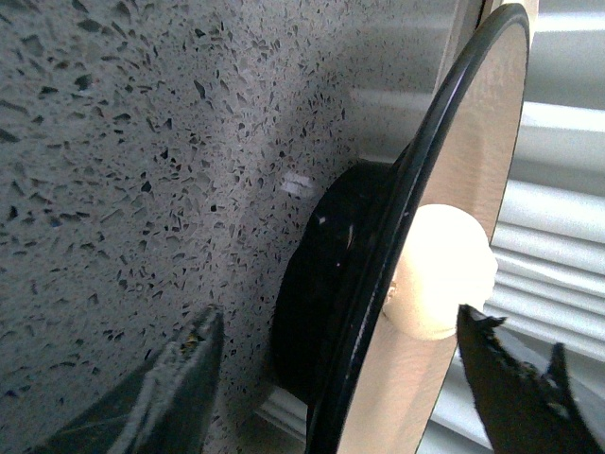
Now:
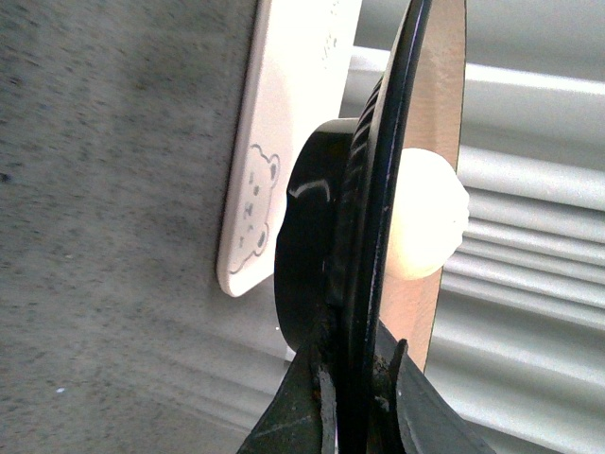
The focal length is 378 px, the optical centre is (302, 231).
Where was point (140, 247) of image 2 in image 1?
hidden
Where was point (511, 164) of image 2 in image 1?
out of view
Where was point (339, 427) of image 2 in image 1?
on the gripper
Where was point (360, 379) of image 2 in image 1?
on the gripper
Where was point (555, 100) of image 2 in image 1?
out of view
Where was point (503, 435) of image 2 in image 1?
out of view
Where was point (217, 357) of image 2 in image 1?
hidden
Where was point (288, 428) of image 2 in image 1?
on the gripper
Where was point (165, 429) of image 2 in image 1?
out of view
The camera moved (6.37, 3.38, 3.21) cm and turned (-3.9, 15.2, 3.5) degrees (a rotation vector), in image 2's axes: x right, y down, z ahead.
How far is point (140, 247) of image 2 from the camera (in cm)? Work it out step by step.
In image 1: hidden, so can't triangulate
Estimated depth ≈ 20.3 cm
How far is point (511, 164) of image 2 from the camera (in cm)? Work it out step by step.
In image 1: out of view, so can't triangulate
Estimated depth ≈ 50.8 cm
